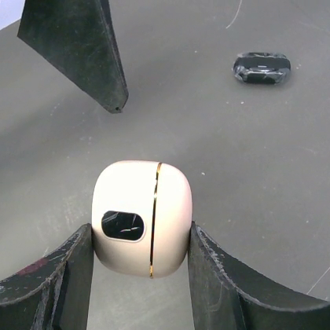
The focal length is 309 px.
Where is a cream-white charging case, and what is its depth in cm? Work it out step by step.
Position in the image: (141, 219)
Opposite edges: (137, 275), (145, 161)
Size in pixels = √((145 - 137)² + (275 - 161)²) = 114 px
Actual size ≈ 5.1 cm
Distance from the camera = focal length × actual size / size in pixels = 309 × 5.1 / 114 = 13.8 cm
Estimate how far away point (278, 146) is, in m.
0.359
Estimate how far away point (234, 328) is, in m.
0.069
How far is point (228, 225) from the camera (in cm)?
34.0
